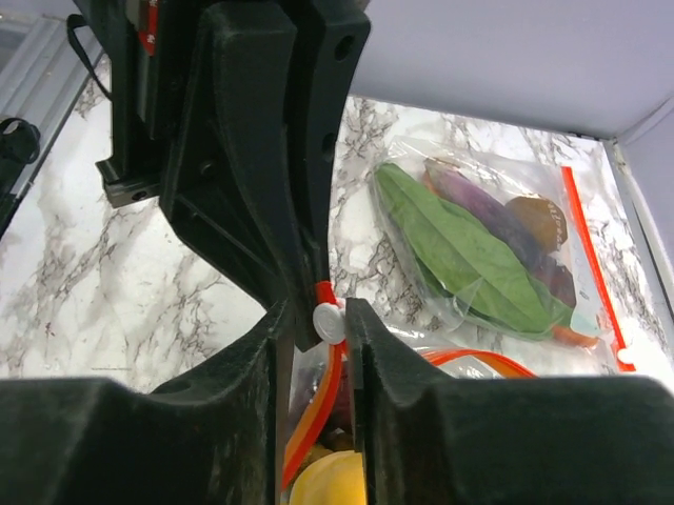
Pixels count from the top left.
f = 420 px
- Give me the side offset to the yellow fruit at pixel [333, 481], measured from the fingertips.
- right: 0.3 cm
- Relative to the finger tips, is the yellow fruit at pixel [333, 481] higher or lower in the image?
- lower
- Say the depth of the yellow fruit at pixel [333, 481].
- around 20.6 cm
